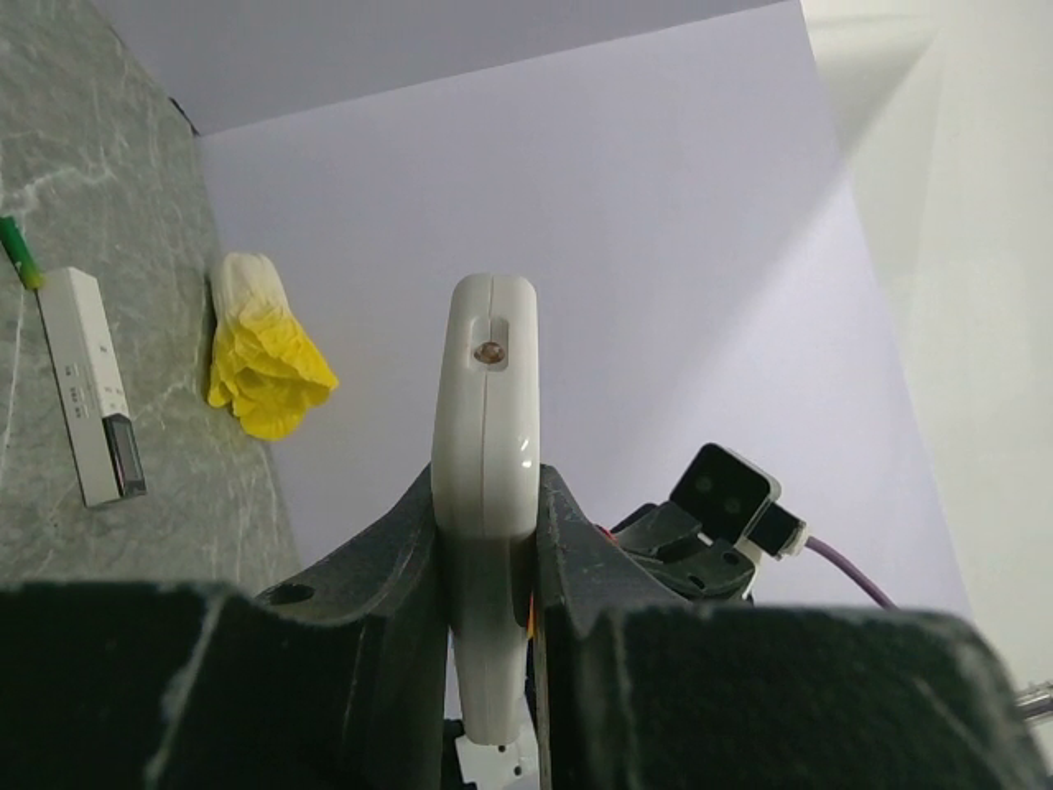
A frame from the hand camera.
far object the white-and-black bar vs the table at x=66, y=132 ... the table
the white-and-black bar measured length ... 150 millimetres
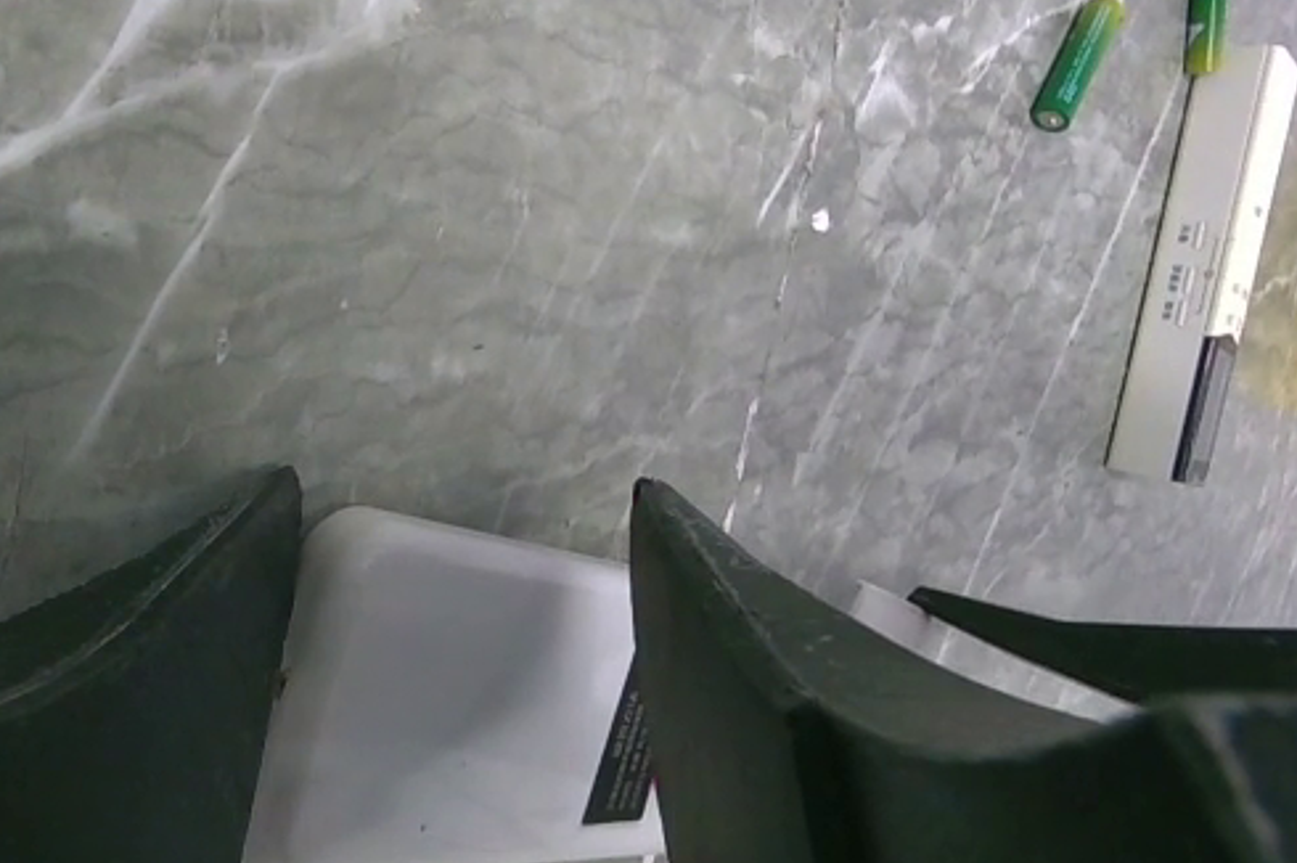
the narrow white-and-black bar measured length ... 149 millimetres
